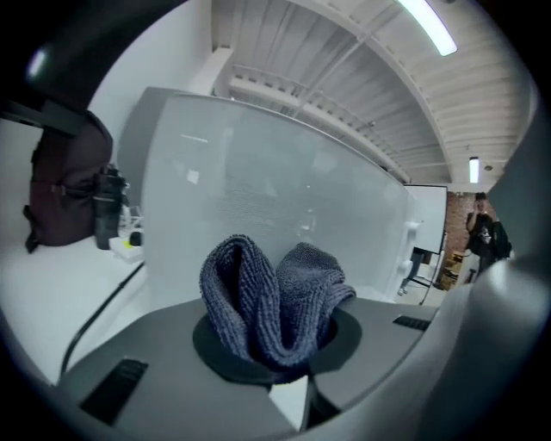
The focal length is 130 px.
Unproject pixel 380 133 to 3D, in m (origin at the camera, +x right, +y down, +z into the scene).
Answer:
(2.224, -1.790, 1.952)

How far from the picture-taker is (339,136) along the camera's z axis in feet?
8.50

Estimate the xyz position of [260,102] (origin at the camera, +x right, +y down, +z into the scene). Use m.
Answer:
(-0.251, -2.277, 2.018)

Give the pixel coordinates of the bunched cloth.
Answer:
[270, 301]

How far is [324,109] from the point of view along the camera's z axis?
1915 millimetres

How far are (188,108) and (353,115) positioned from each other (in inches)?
106.11

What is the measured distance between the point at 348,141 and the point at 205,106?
3351 mm

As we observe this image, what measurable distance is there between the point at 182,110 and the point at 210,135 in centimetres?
22.4

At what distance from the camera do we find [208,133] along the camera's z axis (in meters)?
0.58

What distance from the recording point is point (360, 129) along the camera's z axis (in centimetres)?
210.8

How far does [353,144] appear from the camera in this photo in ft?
8.86

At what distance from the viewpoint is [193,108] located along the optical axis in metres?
0.51

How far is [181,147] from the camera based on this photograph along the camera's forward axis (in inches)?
21.27

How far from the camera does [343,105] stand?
1651mm

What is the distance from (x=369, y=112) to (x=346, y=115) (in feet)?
1.45
